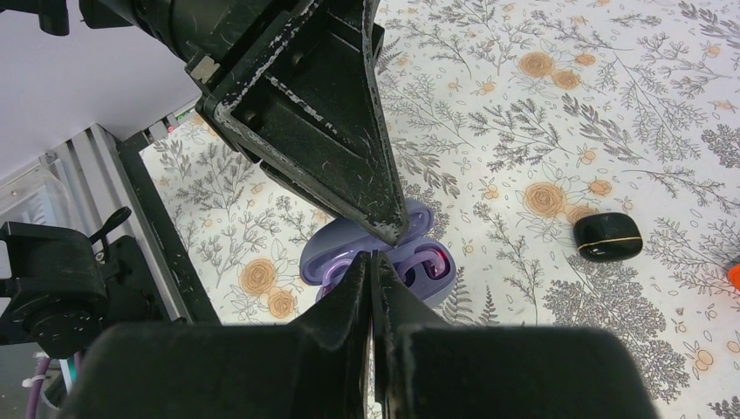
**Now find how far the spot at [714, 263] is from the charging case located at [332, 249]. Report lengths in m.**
0.361 m

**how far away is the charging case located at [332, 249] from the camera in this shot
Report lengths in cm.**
15.7 cm

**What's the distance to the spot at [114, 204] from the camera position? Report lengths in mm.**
467 mm

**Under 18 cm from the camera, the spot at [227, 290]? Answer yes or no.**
no

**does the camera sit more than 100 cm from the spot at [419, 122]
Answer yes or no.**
no

